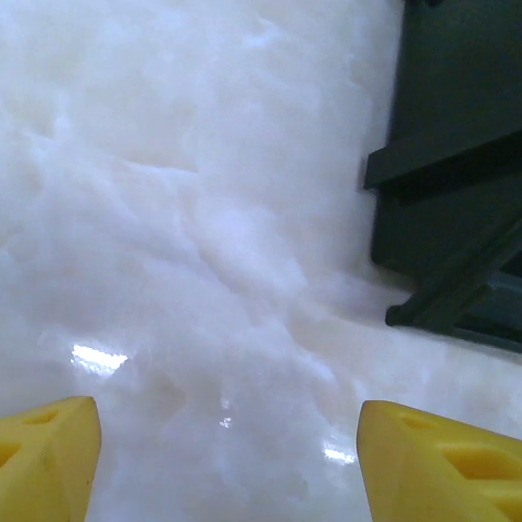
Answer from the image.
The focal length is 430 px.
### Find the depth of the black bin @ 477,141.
Somewhere near 11.4 cm.

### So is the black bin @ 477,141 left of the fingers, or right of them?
Confirmed: right.

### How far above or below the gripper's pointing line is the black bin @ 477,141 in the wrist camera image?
5.2 cm up in the wrist view.

